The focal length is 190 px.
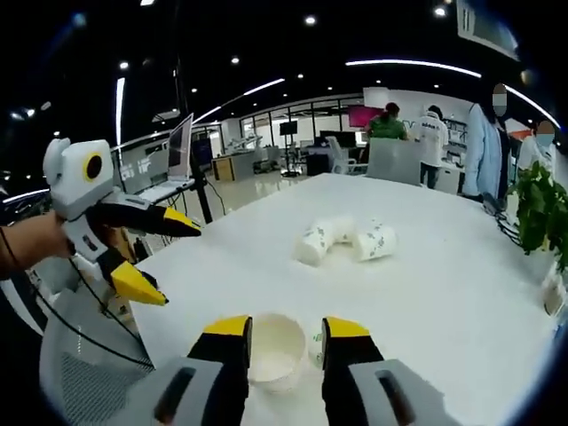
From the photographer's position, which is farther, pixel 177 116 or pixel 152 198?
pixel 177 116

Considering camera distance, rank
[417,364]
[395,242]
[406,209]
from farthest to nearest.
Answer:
[406,209] > [395,242] > [417,364]

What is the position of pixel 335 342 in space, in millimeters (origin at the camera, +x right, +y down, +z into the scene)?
(24, 54, 76)

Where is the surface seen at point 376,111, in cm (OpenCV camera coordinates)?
(141.9, -184.5, 223.1)

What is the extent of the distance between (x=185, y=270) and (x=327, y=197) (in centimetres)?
57.8

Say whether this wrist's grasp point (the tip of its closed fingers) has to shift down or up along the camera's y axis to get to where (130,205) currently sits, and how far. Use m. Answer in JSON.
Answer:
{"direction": "up", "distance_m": 0.083}

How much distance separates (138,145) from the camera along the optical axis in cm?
391.6

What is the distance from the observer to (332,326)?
0.091m

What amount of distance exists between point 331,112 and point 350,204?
5479mm

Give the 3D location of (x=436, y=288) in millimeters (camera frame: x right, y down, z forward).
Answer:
(281, 111, 252)

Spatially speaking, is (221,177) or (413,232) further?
(221,177)

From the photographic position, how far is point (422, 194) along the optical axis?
70.2 centimetres

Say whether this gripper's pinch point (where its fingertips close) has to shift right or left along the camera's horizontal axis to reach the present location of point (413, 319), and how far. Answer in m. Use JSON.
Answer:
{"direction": "right", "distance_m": 0.187}

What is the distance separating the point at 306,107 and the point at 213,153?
3.279 meters

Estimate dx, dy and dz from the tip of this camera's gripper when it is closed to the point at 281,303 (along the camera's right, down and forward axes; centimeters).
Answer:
(-1.8, 6.7, 16.7)

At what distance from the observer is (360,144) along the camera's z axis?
2616 millimetres

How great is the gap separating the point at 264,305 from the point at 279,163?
5.545 metres

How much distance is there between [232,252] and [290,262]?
0.152 meters

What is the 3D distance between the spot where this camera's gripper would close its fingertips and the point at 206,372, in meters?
0.089

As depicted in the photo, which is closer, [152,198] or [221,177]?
[152,198]

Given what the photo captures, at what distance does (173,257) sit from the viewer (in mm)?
444

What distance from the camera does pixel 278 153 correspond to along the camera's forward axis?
17.562 feet

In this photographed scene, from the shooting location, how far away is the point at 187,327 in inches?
9.89

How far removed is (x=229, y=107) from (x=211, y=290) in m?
6.239

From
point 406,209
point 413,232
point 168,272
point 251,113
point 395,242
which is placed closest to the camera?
point 395,242

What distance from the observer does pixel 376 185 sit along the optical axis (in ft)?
2.832

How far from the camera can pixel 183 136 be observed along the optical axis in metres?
0.559
